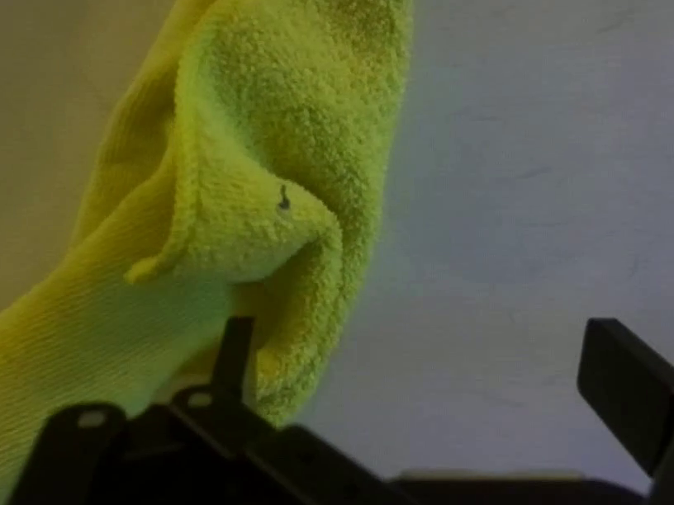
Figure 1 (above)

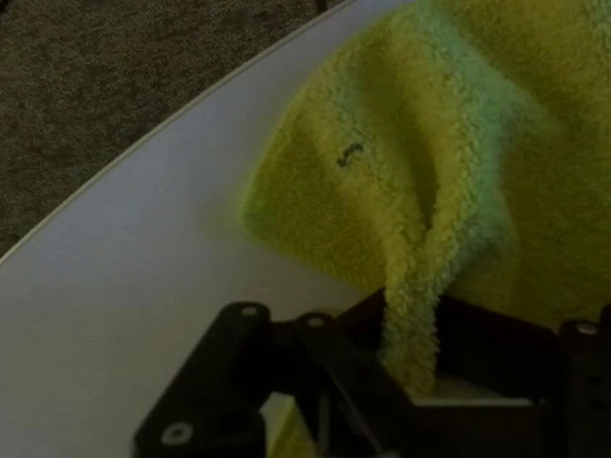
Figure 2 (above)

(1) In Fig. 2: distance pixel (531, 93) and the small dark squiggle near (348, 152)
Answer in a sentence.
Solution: Taking depth into account, pixel (531, 93) and the small dark squiggle near (348, 152) are 0.066 m apart.
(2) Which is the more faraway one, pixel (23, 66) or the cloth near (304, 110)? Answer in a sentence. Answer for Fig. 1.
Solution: Comparing how far pixel (23, 66) and the cloth near (304, 110) are from the camera, the farther is pixel (23, 66).
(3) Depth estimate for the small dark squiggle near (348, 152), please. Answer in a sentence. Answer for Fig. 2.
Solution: The camera is separated from the small dark squiggle near (348, 152) by 0.153 m.
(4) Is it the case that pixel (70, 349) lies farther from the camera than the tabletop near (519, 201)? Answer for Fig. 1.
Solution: nope
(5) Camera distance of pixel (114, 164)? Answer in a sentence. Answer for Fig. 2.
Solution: Relative to the camera, pixel (114, 164) sits at a depth of 0.181 m.
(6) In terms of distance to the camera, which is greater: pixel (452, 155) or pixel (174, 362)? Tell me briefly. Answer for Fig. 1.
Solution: For pixel (452, 155) versus pixel (174, 362), the deeper object is pixel (452, 155).
